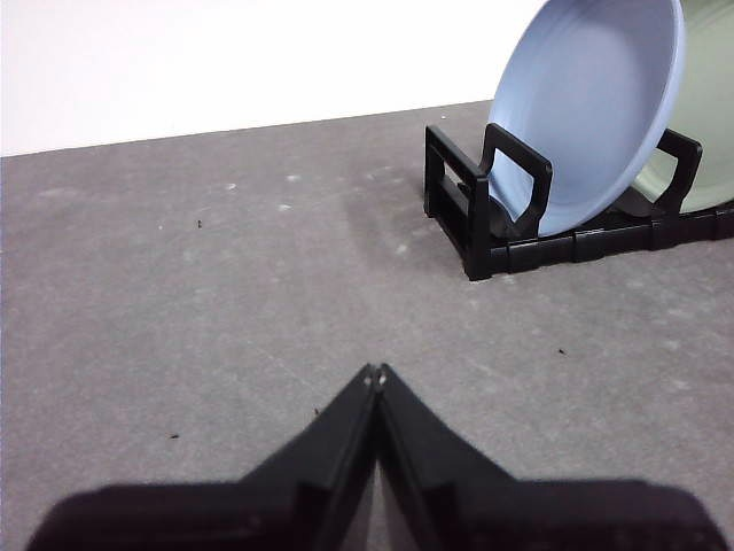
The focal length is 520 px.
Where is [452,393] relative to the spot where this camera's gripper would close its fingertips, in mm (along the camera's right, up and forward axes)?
(42, -37, 152)

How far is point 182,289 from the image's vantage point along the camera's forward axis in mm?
380

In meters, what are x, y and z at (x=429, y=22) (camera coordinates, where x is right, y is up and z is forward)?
(0.072, 0.340, 0.699)

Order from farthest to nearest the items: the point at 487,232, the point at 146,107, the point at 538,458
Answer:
1. the point at 146,107
2. the point at 487,232
3. the point at 538,458

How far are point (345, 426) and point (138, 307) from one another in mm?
314

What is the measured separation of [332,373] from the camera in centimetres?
30.2

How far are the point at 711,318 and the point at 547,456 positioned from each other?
0.527ft

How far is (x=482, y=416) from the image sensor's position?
27.1 centimetres

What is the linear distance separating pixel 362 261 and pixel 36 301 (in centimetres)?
23.8

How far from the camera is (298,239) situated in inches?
17.22

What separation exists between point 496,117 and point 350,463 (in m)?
0.42

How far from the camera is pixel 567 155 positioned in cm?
40.1

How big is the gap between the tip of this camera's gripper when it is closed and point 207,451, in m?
0.16

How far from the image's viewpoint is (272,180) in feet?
1.79

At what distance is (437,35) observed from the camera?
709mm

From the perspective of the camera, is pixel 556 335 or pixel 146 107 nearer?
pixel 556 335

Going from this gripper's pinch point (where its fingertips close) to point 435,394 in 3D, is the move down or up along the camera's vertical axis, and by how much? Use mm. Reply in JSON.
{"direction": "down", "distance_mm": 38}

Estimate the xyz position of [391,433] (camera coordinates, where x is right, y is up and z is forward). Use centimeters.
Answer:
(0.3, -2.9, 9.6)

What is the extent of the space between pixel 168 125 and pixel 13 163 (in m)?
0.18

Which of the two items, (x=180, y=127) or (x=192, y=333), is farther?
(x=180, y=127)

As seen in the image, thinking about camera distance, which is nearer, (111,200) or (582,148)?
(582,148)

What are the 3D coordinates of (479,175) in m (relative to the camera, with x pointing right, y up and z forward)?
(0.068, 0.066, 0.339)

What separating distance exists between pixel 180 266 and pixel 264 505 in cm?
38.3

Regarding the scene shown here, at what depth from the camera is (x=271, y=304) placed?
36.1 cm

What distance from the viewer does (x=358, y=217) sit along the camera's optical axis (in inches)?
18.42

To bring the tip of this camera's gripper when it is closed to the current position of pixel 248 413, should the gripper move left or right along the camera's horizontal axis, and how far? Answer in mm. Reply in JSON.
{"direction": "left", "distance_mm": 68}

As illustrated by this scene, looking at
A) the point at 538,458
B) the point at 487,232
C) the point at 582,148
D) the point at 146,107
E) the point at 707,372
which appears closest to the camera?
the point at 538,458
